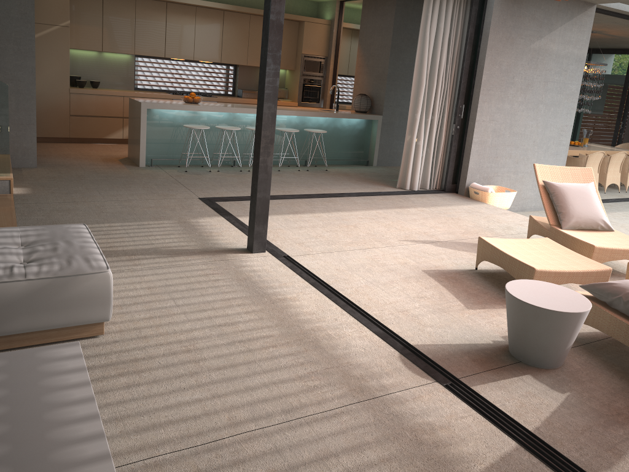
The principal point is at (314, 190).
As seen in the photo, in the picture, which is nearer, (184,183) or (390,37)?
(184,183)

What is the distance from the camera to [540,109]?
27.1 feet

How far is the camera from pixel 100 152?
8.48 m

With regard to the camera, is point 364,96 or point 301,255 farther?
point 364,96

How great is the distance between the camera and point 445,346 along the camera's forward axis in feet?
10.7

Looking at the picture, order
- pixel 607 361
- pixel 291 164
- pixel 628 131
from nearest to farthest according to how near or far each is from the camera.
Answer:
1. pixel 607 361
2. pixel 291 164
3. pixel 628 131

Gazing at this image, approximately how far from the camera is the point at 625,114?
14.9 m

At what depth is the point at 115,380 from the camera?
259cm

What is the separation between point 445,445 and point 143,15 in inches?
347

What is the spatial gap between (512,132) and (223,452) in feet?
23.1

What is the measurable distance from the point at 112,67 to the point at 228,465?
8.80 metres

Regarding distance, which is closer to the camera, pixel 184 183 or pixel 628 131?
pixel 184 183

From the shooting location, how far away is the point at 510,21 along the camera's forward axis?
24.8 feet

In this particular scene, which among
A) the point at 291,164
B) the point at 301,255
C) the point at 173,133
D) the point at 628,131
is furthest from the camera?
the point at 628,131

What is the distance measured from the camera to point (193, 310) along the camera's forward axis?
340cm

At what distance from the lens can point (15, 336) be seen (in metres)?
2.74

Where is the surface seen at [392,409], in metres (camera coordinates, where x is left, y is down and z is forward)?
(-0.37, 1.04, 2.57)

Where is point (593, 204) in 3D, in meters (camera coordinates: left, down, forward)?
(-2.78, 0.14, 5.42)

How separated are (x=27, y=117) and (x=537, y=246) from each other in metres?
6.07

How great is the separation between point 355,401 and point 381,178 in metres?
6.10

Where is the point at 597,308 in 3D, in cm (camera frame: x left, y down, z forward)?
(-177, 73, 338)

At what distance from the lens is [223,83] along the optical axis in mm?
10847

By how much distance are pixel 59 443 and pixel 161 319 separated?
145cm
